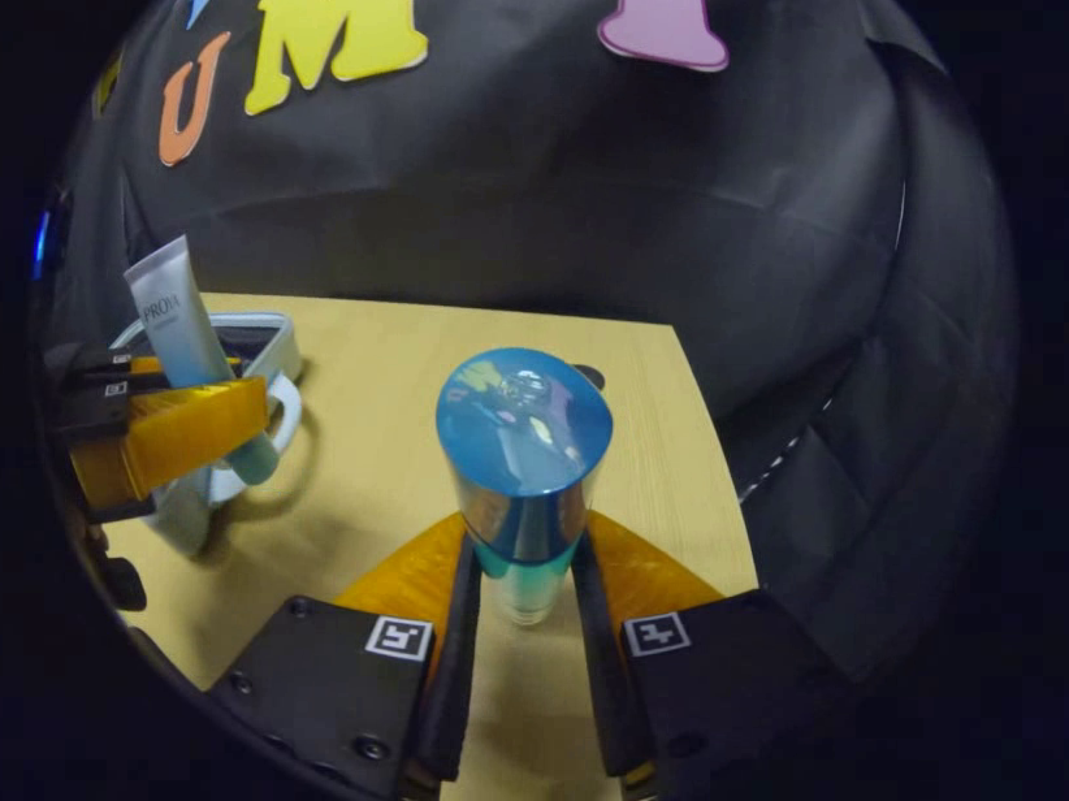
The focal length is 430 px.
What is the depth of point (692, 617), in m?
0.067
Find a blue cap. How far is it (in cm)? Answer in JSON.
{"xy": [526, 425], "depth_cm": 8.0}
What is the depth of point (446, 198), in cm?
52.4
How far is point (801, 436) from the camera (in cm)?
79.5
